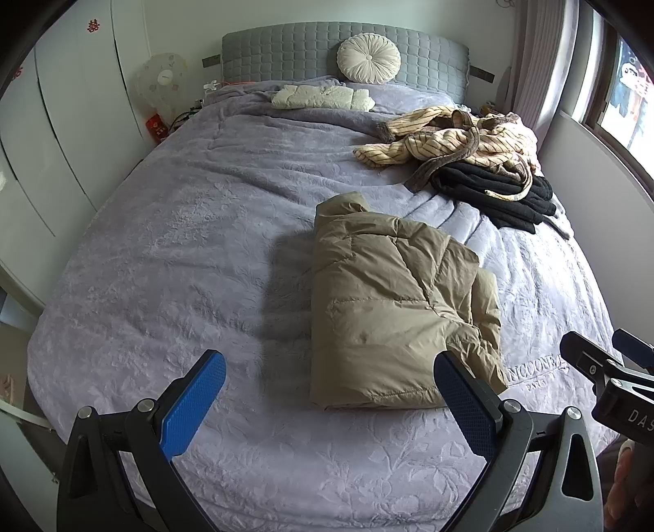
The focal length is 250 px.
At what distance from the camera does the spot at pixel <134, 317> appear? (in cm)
43.2 cm
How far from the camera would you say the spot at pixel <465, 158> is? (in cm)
59.0 cm
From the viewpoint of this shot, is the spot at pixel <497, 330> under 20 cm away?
No
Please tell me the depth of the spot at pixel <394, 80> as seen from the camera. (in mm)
1223 mm
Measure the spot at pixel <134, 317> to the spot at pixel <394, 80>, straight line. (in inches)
71.0 in
